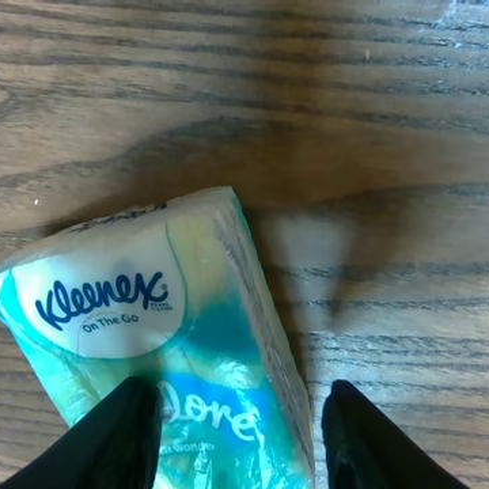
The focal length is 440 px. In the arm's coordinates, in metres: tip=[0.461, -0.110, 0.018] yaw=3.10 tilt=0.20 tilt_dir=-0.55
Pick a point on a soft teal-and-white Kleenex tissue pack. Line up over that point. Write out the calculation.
Soft teal-and-white Kleenex tissue pack: pixel (137, 313)
Where the gripper would land: (228, 401)
Offset right in the picture ~ -0.017 m
Offset up in the picture ~ 0.023 m
Picture right, in the arm's axes = (cos(yaw), sin(yaw)) = (cos(3.10), sin(3.10)) = (-0.999, 0.042)
Picture up, in the arm's axes = (-sin(yaw), cos(yaw)) = (-0.042, -0.999)
Move = offset right * picture right + offset up * picture up = -0.017 * (-0.999, 0.042) + 0.023 * (-0.042, -0.999) = (0.016, -0.024) m
New position = tip + move = (0.461, -0.110) + (0.016, -0.024) = (0.477, -0.134) m
Length of the move = sqrt(0.016**2 + (-0.024)**2) = 0.029 m
Lined up before the move (within 0.02 m)? 0.029 >= 0.02, so no
